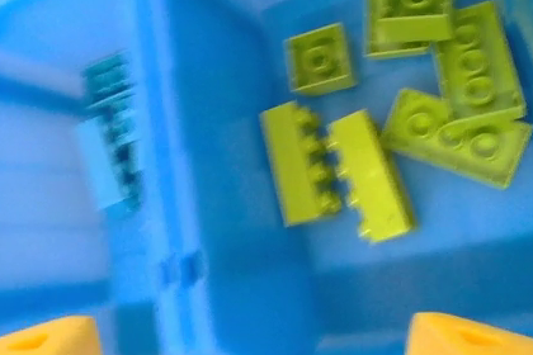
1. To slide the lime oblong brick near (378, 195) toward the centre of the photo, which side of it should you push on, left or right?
Right.
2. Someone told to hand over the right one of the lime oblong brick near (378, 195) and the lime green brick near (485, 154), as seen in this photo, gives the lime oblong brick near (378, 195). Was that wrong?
Yes.
